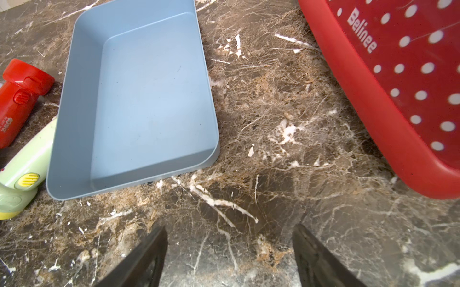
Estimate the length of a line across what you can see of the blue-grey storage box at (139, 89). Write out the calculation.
Physical span ≈ 18.6 cm
Edges: (60, 105), (208, 77)
Span in the image = √((208 − 60)² + (105 − 77)²) = 151 px
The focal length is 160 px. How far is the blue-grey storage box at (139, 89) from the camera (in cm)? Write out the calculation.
Distance from the camera = focal length × physical span / span in the image = 160 × 18.6 / 151 = 19.7 cm
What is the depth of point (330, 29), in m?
0.17
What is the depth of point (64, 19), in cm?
32.6
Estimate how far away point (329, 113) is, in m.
0.18
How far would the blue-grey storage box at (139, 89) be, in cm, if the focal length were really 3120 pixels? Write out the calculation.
Distance from the camera = focal length × physical span / span in the image = 3120 × 18.6 / 151 = 384.3 cm
